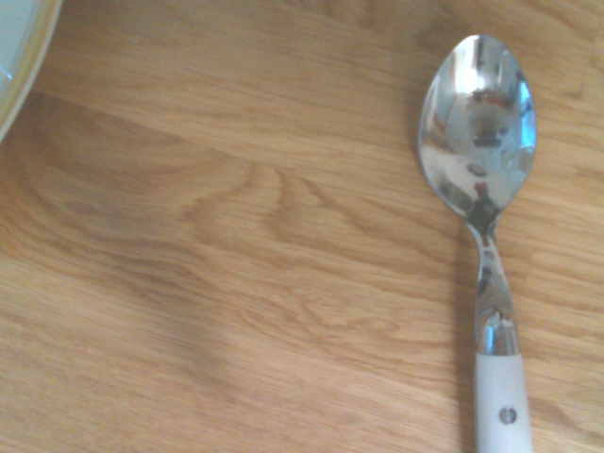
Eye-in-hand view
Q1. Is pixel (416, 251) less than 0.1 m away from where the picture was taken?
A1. No

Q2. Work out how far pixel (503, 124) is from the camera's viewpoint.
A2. About 0.166 m from the camera.

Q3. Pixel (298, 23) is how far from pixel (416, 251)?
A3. Around 0.080 m.

